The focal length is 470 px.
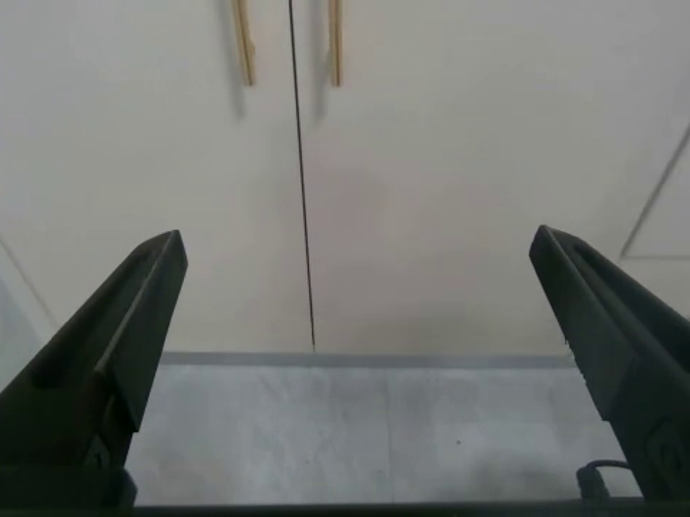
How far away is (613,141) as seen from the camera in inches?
19.45

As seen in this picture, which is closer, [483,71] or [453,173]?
[483,71]

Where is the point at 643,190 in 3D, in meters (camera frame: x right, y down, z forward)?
(0.335, -0.077, 0.537)

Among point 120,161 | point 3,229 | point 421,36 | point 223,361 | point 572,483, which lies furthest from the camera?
point 223,361

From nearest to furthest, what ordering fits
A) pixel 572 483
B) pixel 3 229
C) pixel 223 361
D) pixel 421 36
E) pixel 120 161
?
pixel 421 36, pixel 120 161, pixel 3 229, pixel 572 483, pixel 223 361

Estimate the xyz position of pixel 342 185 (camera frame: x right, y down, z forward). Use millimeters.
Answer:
(-3, -82, 531)

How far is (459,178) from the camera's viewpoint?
524mm

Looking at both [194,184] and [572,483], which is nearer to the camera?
[194,184]

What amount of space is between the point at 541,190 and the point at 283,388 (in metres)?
0.549

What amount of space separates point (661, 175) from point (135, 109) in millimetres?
567

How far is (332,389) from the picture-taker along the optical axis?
2.753ft

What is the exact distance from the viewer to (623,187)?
1.751ft

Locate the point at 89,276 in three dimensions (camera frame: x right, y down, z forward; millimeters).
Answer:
(-358, 25, 638)

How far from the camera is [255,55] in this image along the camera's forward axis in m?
0.430

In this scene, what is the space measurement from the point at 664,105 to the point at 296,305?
48.6 centimetres

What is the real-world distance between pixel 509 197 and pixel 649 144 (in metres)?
0.145

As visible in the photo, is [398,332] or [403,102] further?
[398,332]

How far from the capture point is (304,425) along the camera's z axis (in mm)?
789

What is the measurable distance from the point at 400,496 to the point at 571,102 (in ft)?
1.928

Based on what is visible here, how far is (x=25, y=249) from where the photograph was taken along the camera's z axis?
1.991ft

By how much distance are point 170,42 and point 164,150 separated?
0.117 m

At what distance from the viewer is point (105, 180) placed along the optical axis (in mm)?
527

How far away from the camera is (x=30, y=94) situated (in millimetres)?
457
